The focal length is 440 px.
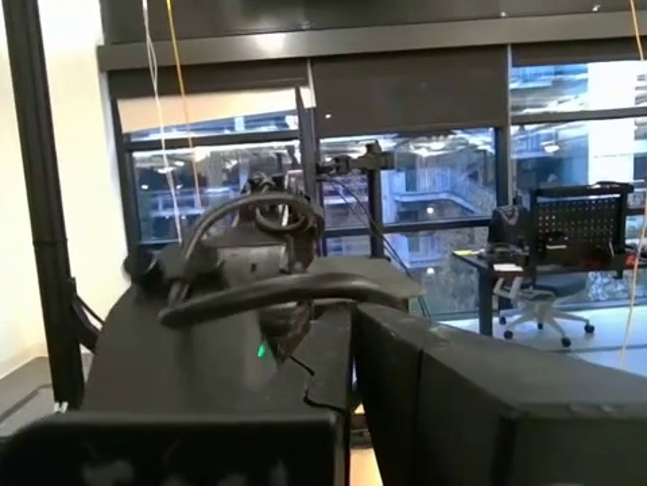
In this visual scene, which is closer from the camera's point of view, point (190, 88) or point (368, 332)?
point (368, 332)

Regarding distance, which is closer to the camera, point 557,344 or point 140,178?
point 557,344

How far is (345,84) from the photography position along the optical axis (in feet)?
11.441

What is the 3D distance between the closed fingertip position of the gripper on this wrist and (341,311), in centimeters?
1.5

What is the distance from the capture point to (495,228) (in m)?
3.491

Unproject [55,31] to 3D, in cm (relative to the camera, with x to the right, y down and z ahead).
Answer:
(-194.0, -152.9, 306.2)

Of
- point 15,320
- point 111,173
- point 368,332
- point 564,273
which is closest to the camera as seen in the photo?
point 368,332

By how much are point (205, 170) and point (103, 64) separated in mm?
1153

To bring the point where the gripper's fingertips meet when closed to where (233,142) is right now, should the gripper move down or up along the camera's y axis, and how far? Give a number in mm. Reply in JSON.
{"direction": "up", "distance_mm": 845}

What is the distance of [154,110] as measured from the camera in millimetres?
3520

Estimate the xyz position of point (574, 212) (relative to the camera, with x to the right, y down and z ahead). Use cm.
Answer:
(126.1, -15.2, 220.4)

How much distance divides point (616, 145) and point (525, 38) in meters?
1.184

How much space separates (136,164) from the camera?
11.750ft

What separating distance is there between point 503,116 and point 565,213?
5.305 feet

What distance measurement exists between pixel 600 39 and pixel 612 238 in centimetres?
221.2

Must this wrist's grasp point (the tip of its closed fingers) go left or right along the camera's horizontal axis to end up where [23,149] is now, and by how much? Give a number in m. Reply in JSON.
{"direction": "left", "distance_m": 0.435}

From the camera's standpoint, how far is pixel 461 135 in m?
3.581

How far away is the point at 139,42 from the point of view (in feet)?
11.199

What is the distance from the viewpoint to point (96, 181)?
335.2 cm

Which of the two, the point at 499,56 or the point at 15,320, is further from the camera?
the point at 499,56

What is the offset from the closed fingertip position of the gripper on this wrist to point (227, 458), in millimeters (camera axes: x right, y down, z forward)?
(-15, -1, -75)

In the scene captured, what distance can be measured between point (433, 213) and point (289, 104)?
1.487 meters

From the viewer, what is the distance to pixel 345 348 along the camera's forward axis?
7.7 cm

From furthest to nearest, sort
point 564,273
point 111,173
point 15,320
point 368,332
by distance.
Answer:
1. point 111,173
2. point 15,320
3. point 564,273
4. point 368,332

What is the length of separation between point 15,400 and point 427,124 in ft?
11.625

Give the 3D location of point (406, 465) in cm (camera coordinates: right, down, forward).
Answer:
(1.2, 3.1, 6.1)

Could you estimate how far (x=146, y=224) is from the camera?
11.909 feet
